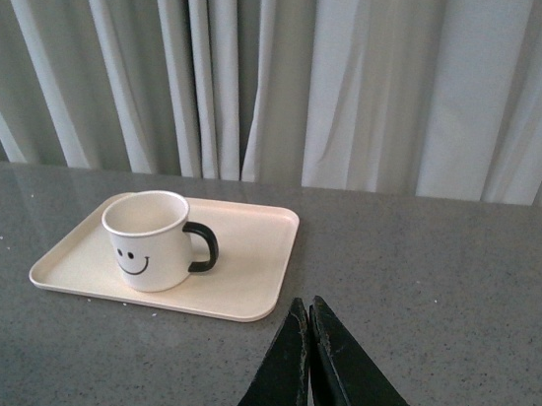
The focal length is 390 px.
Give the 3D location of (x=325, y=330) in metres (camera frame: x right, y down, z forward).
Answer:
(0.012, 0.027, 0.082)

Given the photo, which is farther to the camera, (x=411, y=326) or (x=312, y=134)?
(x=312, y=134)

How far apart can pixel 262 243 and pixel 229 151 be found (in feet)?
0.677

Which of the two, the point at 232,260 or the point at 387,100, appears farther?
the point at 387,100

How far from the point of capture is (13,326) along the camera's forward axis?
1.353 feet

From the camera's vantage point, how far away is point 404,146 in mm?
624

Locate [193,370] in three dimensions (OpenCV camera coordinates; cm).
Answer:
(-7.3, 15.7, 36.1)

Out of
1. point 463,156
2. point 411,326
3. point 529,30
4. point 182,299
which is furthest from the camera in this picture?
point 463,156

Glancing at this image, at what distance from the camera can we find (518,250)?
516mm

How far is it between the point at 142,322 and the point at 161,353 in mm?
51

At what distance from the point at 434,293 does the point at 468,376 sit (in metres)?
0.112

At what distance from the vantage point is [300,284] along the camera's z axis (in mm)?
465

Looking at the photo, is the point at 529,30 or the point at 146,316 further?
the point at 529,30

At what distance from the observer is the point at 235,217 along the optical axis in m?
0.600

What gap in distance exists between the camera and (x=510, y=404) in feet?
1.066

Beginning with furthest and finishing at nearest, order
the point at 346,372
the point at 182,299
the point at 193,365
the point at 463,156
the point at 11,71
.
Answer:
the point at 11,71 > the point at 463,156 > the point at 182,299 > the point at 193,365 > the point at 346,372

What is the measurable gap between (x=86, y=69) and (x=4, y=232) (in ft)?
0.990

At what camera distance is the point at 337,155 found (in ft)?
2.055

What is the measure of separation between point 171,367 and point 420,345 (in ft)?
0.800

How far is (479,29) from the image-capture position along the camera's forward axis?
0.489 meters

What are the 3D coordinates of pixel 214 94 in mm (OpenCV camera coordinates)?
(-89, -171, 626)

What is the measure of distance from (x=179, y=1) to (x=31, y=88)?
35.4 centimetres

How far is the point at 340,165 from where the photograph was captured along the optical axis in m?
0.638
